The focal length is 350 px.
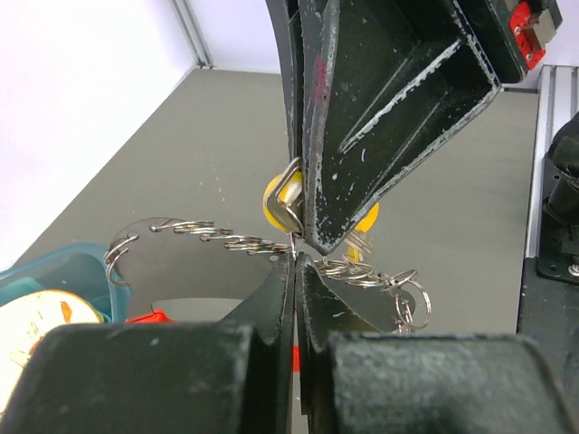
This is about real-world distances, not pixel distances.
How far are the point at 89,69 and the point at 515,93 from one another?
0.744 metres

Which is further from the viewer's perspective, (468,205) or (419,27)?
(468,205)

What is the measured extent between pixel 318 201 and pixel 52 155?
664 millimetres

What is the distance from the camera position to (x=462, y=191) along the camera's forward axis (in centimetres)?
48.3

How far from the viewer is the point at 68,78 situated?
0.609 m

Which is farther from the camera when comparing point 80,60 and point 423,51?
point 80,60

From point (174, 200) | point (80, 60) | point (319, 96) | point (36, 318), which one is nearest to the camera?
point (319, 96)

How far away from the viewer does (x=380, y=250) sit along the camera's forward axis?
455 millimetres

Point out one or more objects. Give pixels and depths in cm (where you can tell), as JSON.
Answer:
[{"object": "red clip", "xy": [149, 316]}, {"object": "keyring", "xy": [208, 237]}, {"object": "yellow-headed key", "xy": [279, 194], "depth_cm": 12.0}]

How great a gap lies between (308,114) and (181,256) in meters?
0.073

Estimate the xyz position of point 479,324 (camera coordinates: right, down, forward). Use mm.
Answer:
(200, 115, 379)

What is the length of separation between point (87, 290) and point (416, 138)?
49.5cm

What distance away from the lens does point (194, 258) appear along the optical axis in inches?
5.40

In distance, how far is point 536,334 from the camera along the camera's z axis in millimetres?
360

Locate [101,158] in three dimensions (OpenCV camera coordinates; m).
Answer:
(-0.375, -0.115, 0.684)

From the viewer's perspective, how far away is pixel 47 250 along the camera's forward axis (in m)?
0.571

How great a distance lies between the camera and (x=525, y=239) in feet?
1.399

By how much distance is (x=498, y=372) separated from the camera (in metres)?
0.031
